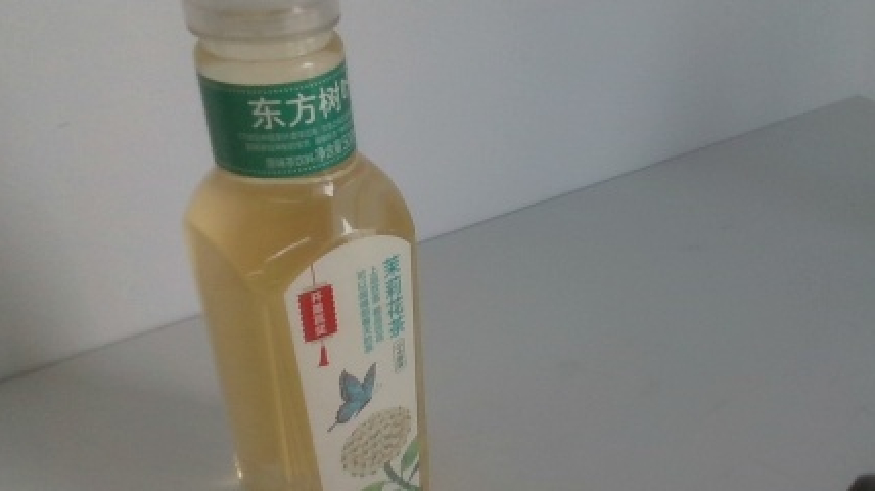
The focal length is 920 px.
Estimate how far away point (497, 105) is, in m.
0.512
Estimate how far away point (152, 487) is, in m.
0.376
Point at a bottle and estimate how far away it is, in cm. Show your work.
Position in the image: (301, 240)
Edge pixels: (195, 269), (412, 221)
Apparent size = √((412 − 195)² + (269 − 221)²) = 222 px
True size ≈ 6.7 cm
Distance = focal length × true size / apparent size = 920 × 6.7 / 222 = 27.8 cm
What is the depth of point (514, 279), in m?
0.514
